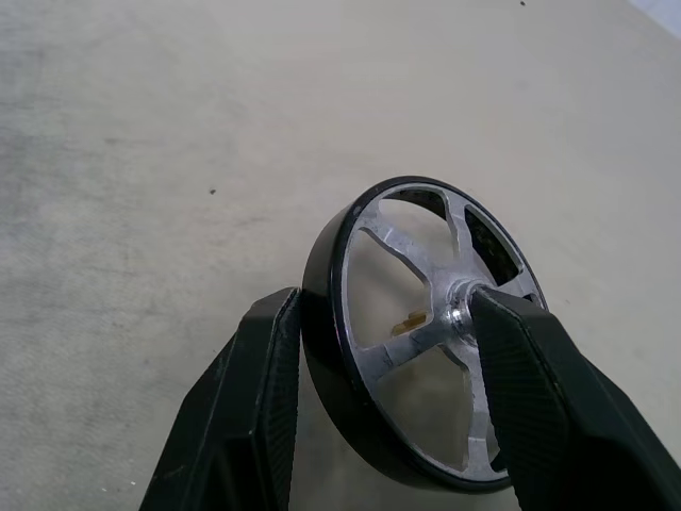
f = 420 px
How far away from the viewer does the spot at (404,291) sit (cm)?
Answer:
~13.3 cm
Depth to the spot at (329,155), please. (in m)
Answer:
~0.175 m
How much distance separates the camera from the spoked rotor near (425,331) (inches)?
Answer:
~4.0 in
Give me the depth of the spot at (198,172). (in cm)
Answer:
~15.0 cm
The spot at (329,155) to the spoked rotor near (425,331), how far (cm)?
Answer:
~9.8 cm
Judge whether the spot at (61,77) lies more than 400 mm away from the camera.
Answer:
no
